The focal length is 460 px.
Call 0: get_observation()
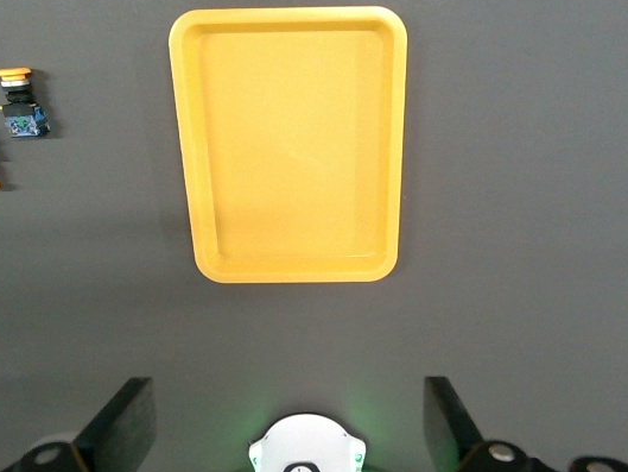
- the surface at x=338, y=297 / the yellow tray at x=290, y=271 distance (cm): 8.8
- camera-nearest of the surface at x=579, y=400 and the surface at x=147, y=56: surface at x=147, y=56
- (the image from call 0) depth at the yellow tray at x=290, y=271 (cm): 61.8
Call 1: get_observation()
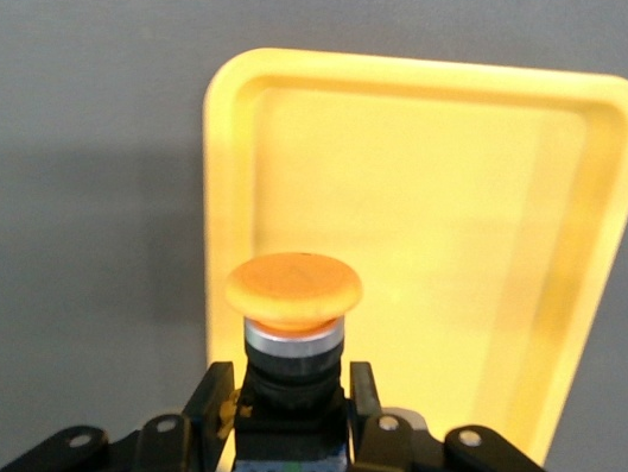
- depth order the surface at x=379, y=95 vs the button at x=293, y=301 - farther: surface at x=379, y=95
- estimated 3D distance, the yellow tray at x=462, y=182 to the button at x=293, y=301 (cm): 22.1
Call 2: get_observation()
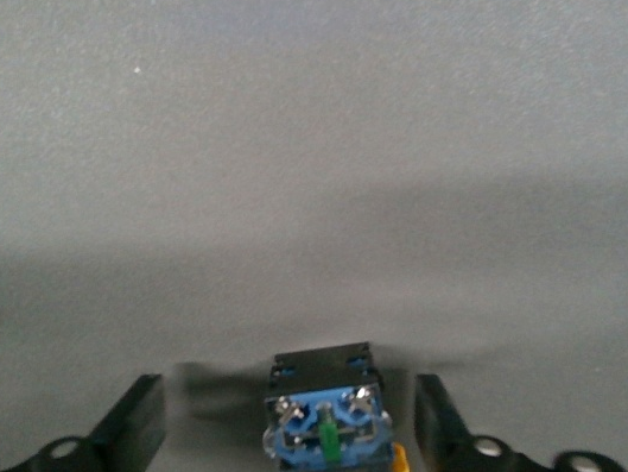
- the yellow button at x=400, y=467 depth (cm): 15.0
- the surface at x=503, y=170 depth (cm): 14.6
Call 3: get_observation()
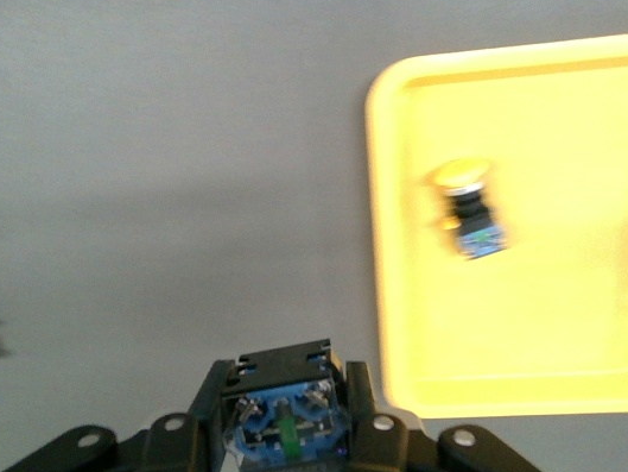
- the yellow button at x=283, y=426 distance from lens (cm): 13.1
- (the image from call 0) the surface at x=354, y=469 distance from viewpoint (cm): 69.5
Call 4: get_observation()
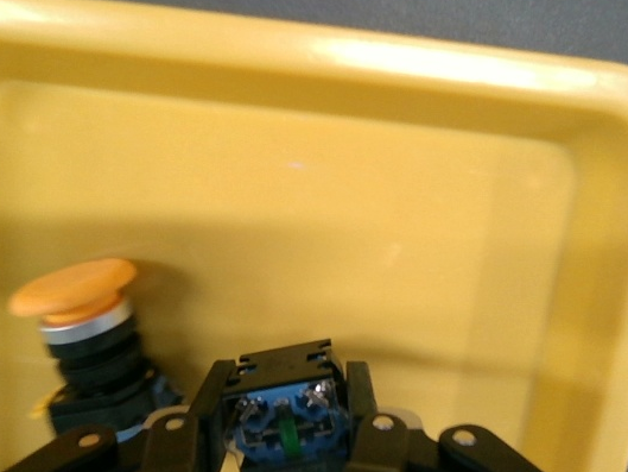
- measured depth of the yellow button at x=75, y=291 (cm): 14.7
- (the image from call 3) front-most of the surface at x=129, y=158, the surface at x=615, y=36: surface at x=615, y=36
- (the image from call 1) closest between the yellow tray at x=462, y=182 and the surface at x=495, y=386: yellow tray at x=462, y=182
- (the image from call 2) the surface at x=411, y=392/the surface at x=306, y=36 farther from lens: surface at x=411, y=392
